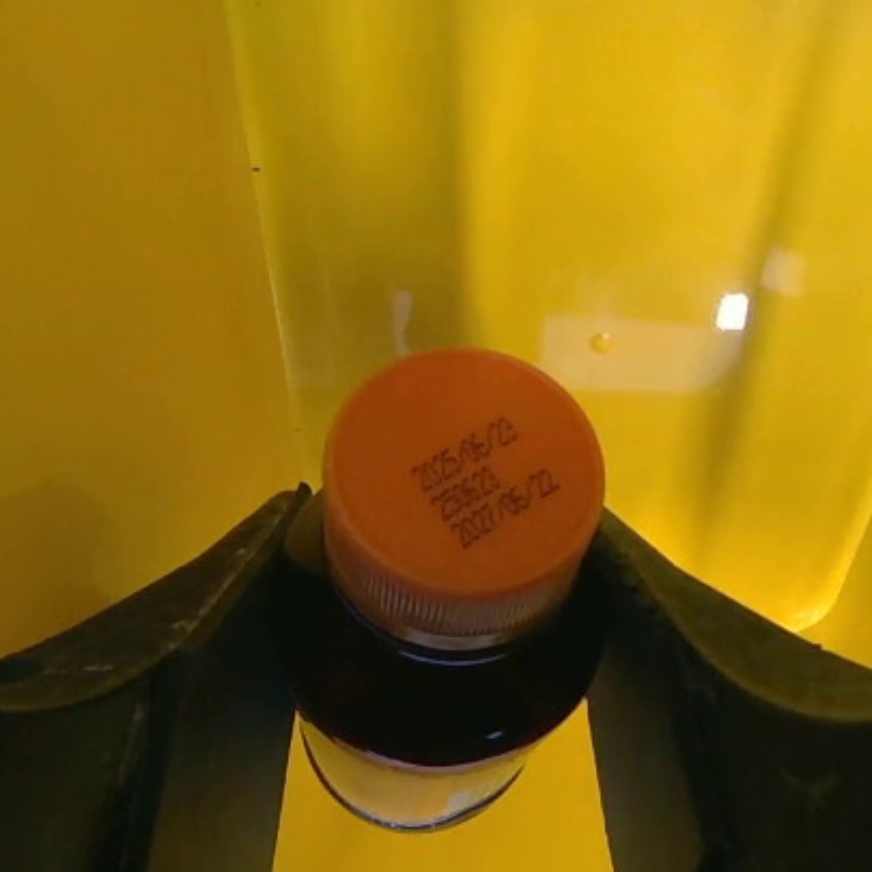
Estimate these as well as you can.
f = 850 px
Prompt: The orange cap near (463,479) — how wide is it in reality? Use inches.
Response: 1.2 inches

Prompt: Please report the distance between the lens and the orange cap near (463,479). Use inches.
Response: 3.8 inches

